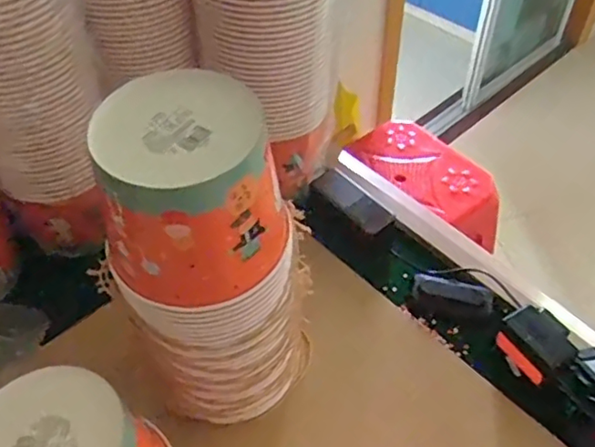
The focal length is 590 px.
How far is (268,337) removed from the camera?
56.4cm

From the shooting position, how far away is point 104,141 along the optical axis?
16.88 inches

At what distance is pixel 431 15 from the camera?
2.697 meters

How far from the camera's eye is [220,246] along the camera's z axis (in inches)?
17.70

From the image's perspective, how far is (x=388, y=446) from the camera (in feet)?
2.108

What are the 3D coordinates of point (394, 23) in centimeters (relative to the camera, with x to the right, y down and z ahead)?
(24.4, -50.1, 148.2)

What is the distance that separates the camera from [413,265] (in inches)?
31.00

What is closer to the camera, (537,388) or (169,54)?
(537,388)

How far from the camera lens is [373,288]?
2.557 feet

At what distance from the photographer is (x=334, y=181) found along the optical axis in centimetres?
84.2

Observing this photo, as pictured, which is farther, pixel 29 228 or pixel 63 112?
pixel 29 228

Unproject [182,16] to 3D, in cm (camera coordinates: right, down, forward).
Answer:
(-13.8, -24.8, 71.1)

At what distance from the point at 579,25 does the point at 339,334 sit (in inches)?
86.66

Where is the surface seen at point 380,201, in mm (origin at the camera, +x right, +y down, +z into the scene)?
(117, -32, 835)

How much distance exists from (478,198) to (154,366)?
691mm

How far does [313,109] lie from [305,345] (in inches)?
11.62

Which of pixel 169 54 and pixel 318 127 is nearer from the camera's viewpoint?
pixel 169 54

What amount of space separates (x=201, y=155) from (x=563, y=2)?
263.0 centimetres

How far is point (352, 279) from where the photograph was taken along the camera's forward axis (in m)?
0.787

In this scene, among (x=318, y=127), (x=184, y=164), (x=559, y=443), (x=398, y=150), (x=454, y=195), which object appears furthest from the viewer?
(x=398, y=150)

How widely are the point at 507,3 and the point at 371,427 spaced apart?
2.288m

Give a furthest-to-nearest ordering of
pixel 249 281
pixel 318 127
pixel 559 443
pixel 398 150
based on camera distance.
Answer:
pixel 398 150
pixel 318 127
pixel 559 443
pixel 249 281

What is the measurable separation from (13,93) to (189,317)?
1.063ft
